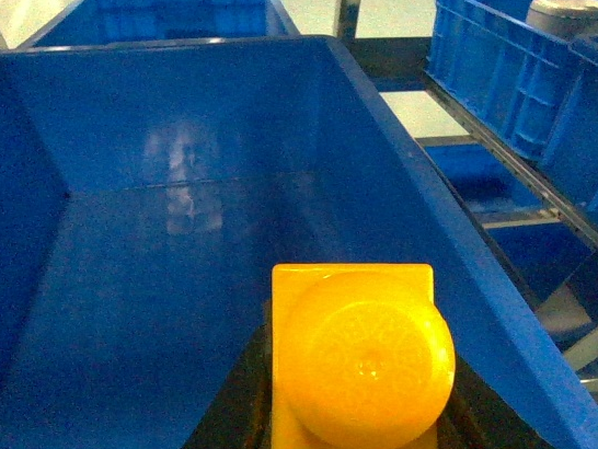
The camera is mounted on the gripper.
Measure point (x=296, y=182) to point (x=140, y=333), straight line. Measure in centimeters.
26.3
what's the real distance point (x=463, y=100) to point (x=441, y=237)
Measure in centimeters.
65.0
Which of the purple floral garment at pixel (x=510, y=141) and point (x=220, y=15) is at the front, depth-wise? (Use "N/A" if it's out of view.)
N/A
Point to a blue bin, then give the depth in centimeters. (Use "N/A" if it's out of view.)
(x=160, y=300), 42.1 cm
